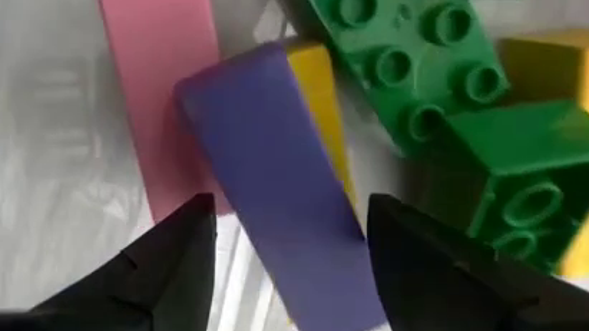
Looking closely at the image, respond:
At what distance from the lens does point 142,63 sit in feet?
0.339

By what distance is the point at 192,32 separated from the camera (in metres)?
0.104

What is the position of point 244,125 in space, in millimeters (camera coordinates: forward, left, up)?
(99, 11, 9)

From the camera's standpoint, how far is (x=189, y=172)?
4.50 inches

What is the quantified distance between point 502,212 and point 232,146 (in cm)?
6.2

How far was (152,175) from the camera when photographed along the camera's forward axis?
0.371 feet

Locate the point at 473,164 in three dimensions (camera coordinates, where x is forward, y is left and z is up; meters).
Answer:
(0.103, -0.037, 0.000)

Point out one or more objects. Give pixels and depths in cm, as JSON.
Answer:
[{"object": "purple block", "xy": [277, 207], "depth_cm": 10.7}, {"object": "pink slab", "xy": [151, 25], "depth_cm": 10.1}]

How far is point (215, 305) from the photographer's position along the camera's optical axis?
0.144 m

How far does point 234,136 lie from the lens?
9.9 cm

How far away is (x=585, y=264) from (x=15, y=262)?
15.2 centimetres

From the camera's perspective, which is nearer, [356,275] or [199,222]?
[199,222]

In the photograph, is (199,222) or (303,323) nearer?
(199,222)

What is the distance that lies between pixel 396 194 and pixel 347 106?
3.2 cm

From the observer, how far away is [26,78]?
0.110 m

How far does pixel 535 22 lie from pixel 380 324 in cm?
9.4

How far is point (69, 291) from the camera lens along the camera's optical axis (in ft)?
0.202
